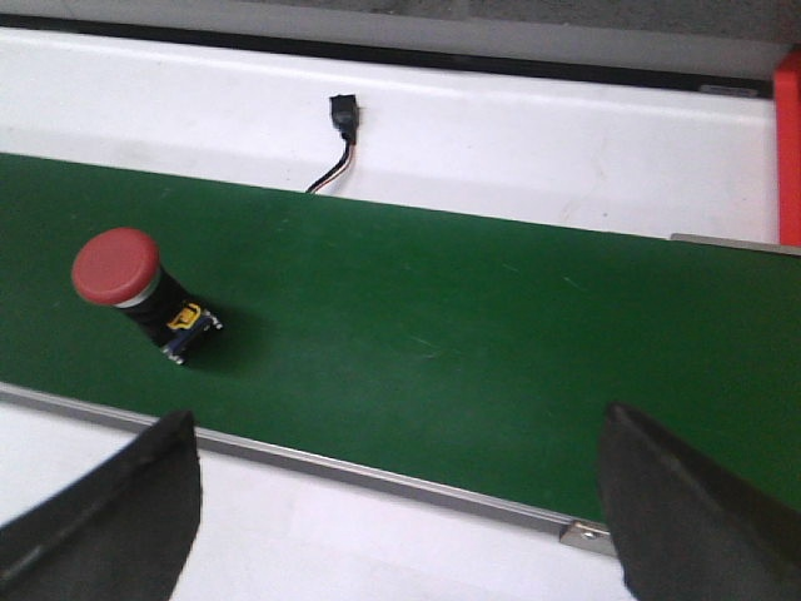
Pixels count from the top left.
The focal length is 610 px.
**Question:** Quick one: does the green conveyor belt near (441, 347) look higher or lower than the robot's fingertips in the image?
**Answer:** Higher

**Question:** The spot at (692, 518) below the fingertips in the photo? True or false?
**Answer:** True

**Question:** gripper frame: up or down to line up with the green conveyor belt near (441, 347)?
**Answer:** Down

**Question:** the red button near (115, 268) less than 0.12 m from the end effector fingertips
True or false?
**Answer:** False

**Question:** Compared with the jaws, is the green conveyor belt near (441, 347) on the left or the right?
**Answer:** Right

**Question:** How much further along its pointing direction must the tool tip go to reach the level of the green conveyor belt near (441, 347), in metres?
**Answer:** 0.183 m

